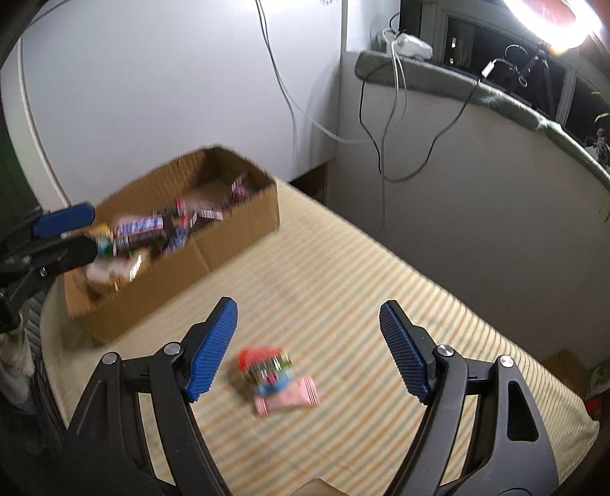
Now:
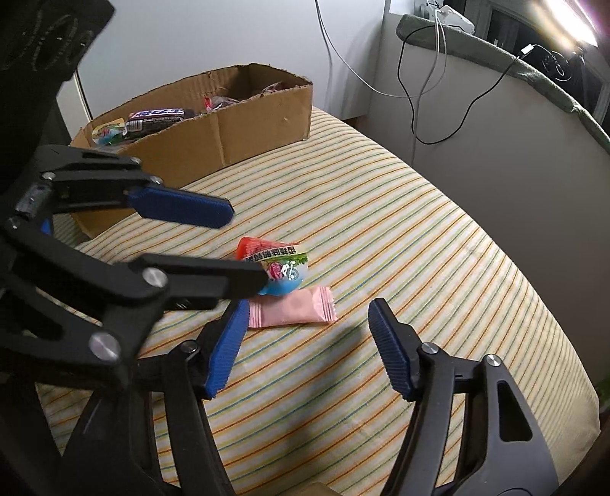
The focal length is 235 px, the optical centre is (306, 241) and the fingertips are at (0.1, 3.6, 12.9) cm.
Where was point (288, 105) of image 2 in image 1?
[256, 212]
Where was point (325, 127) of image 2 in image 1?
[293, 213]
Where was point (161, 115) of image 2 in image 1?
[144, 231]
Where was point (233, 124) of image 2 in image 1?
[211, 242]
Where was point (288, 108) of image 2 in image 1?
[256, 214]
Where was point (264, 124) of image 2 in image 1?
[237, 233]
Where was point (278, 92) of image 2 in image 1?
[245, 202]
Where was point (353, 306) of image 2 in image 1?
[332, 389]
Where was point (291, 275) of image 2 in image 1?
[281, 377]
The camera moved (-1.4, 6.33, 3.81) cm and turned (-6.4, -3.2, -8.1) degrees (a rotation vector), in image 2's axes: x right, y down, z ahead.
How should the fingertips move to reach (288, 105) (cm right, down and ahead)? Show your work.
Same point in image 1: (256, 212)
Lens distortion: too large to triangulate
Depth by eye ~ 18.8 cm
Right of the camera ~ -1.7 cm
Down from the camera ~ -12.3 cm
From the fingertips = (right, down, depth) - fingertips = (-1.7, -12.3, 18.8) - (0.1, 3.6, 12.9) = (-1.8, -15.9, 5.9) cm
Is that point where the fingertips would close? no
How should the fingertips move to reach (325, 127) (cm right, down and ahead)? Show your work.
Same point in image 1: (293, 213)
Lens distortion: too large to triangulate
Depth by eye ~ 25.4 cm
Right of the camera ~ 2.2 cm
Down from the camera ~ -13.5 cm
From the fingertips = (right, down, depth) - fingertips = (2.2, -13.5, 25.4) - (0.1, 3.6, 12.9) = (2.1, -17.1, 12.5) cm
Is that point where the fingertips would close? no
